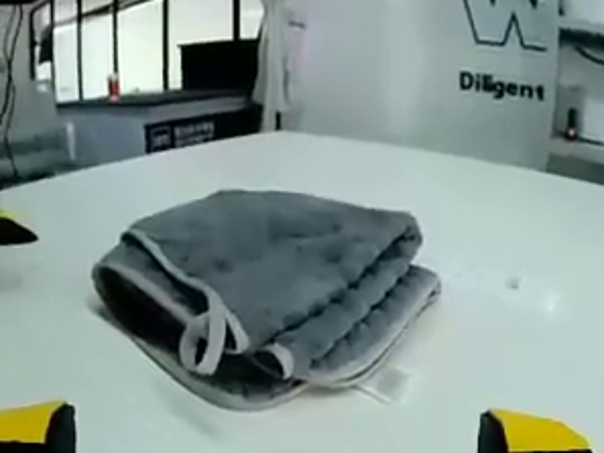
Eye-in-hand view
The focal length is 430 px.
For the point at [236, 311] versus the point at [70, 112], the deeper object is the point at [70, 112].
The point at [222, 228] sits 30 centimeters from the camera.
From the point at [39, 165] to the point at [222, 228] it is 240 centimeters.
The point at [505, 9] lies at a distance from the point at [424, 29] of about 53 centimeters.
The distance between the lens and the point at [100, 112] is 212 centimeters.
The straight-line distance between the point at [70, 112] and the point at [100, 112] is 31 centimeters.
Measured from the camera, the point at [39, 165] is 216 centimeters away.
